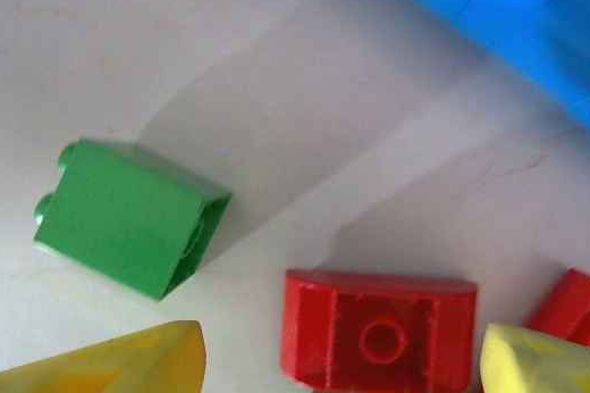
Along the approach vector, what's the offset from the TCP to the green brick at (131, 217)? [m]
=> The green brick at (131, 217): 0.034 metres.
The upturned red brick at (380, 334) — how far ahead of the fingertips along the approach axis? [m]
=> 0.034 metres ahead.
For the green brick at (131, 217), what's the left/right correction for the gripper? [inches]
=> It comes to 2.3 inches to the left.
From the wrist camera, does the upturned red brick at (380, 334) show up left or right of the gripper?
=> Going by the photo, right.
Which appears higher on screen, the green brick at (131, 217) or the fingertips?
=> In the image, the green brick at (131, 217) appears higher than the fingertips.
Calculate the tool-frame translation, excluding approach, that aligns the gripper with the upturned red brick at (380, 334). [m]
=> Move the gripper 0.011 metres to the right and 0.031 metres down.
